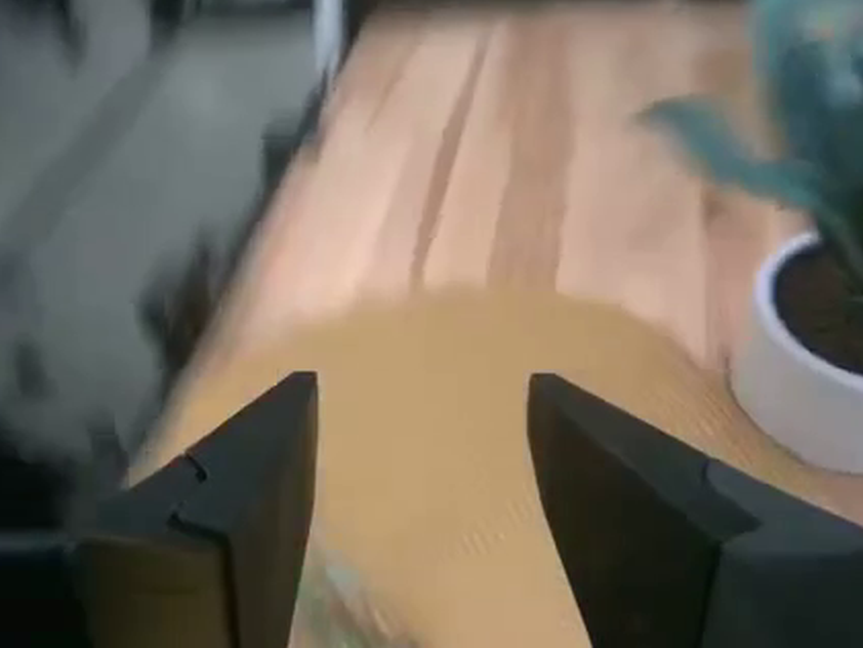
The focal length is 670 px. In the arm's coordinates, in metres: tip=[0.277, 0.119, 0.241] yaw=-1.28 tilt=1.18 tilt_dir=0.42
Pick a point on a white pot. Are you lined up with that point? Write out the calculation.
White pot: pixel (861, 423)
Spot straight below the gripper: below the image
Offset right in the image: about 0.152 m
Offset up in the image: about 0.096 m
Image right, in the arm's axes = (cos(yaw), sin(yaw)) = (cos(-1.28), sin(-1.28)) = (0.287, -0.958)
Image up, in the arm's axes = (-sin(yaw), cos(yaw)) = (0.958, 0.287)
Move = offset right * image right + offset up * image up = 0.152 * (0.287, -0.958) + 0.096 * (0.958, 0.287) = (0.136, -0.118) m
Goal = tip + move = (0.277, 0.119) + (0.136, -0.118) = (0.413, 0.001) m
Length of the move = sqrt(0.136^2 + (-0.118)^2) = 0.180 m
Lined up (within 0.02 m)? 0.180 >= 0.02, so no
